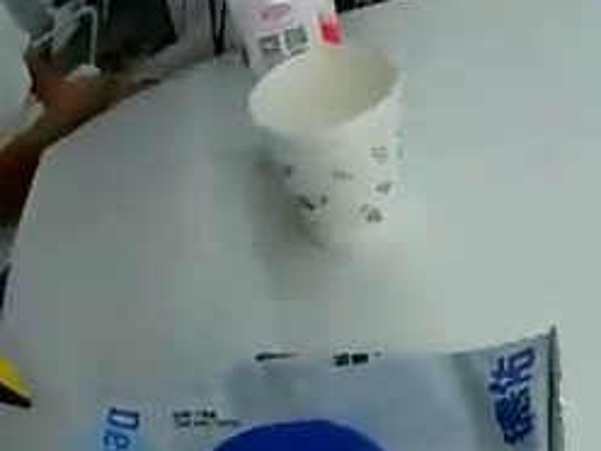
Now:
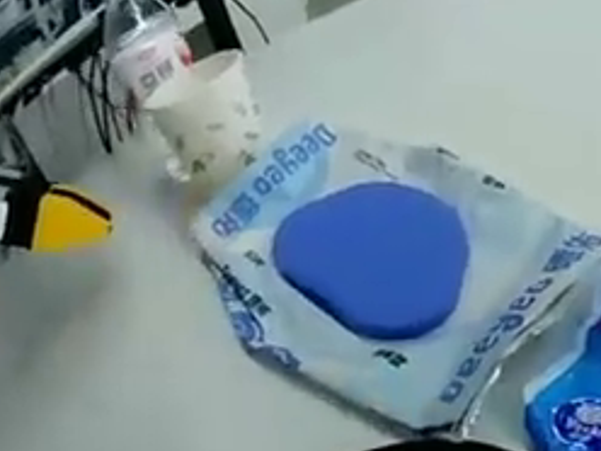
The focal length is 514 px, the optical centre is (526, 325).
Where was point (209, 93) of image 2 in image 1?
[337, 139]
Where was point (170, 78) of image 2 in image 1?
[300, 56]
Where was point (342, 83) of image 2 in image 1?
[513, 107]
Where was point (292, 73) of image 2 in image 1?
[456, 54]
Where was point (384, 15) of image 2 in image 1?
[581, 14]
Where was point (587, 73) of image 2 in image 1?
out of view
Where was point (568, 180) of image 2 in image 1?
out of view
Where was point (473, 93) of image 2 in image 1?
out of view
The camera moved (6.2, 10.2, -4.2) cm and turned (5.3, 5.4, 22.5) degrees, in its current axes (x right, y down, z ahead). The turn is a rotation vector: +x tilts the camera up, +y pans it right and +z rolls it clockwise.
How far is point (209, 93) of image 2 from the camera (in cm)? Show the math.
Match in image 1: (337, 139)
Lens distortion: too large to triangulate
Estimated depth ≈ 21.5 cm
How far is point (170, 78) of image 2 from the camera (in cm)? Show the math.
Match in image 1: (300, 56)
Lens distortion: too large to triangulate
Estimated depth ≈ 24.7 cm
